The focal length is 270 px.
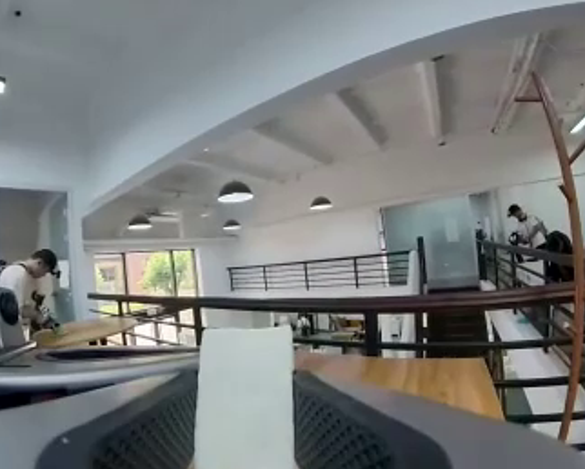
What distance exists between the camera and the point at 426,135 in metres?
5.612

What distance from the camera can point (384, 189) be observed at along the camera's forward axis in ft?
19.684

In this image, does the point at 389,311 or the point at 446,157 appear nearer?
the point at 389,311

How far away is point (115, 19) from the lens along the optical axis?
1854 mm

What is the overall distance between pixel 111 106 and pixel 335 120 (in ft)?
11.275

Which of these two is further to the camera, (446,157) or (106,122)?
(446,157)

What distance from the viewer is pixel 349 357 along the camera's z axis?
116.1cm

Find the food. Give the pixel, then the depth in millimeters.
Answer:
(247, 400), 87 millimeters

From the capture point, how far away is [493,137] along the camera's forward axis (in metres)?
4.976

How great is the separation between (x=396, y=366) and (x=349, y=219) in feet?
17.685

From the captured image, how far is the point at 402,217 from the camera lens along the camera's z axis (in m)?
6.235

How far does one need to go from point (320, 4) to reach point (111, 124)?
2.401 m

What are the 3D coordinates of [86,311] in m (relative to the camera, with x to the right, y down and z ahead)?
(-2.470, 0.941, 2.686)

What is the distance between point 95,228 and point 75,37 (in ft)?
12.996

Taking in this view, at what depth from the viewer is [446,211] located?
5866 millimetres

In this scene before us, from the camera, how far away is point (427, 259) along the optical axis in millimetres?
6018

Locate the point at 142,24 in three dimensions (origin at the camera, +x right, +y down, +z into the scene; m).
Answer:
(-1.356, -2.050, 2.028)
